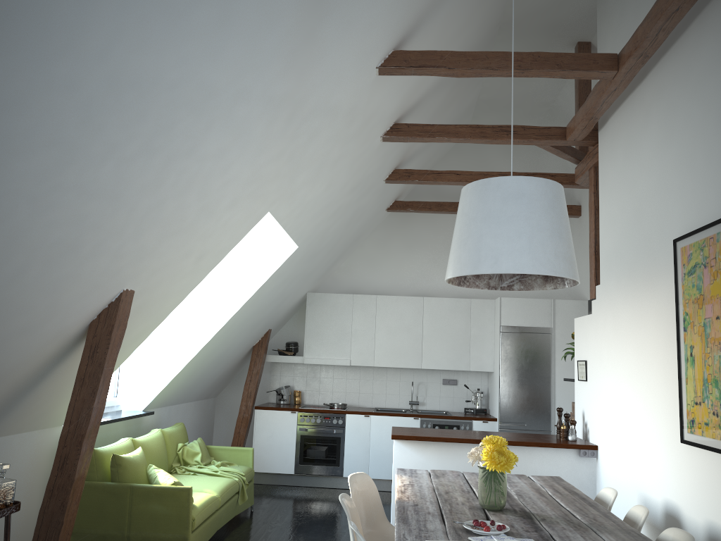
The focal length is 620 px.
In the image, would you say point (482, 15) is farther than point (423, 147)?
No

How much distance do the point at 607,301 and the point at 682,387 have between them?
1.49 m

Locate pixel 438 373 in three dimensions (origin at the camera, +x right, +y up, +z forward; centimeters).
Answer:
(103, -136, 826)

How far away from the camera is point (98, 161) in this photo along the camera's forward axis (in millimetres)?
2587

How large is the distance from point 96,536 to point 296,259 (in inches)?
122

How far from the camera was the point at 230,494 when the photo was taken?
525 centimetres

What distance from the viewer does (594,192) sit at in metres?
5.55

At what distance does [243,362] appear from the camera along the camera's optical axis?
319 inches

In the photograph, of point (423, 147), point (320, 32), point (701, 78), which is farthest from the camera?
point (423, 147)

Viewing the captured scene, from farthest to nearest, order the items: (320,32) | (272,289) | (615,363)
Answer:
1. (272,289)
2. (615,363)
3. (320,32)

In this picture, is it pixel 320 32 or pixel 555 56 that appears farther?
pixel 555 56

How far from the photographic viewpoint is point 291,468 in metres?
7.46

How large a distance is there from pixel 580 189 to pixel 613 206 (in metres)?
3.34

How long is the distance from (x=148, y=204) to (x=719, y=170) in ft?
9.77

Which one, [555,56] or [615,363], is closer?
[555,56]

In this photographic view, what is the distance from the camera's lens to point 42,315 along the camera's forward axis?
124 inches

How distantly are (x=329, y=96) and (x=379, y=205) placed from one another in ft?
12.2

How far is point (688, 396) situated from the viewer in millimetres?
3493

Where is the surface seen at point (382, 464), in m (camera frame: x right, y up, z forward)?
(0.26, -2.30, 7.41)

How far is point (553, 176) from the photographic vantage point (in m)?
6.76

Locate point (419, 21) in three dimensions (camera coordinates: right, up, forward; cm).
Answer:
(40, 171, 428)

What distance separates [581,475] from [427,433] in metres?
1.29

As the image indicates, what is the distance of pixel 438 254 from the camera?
8.49m
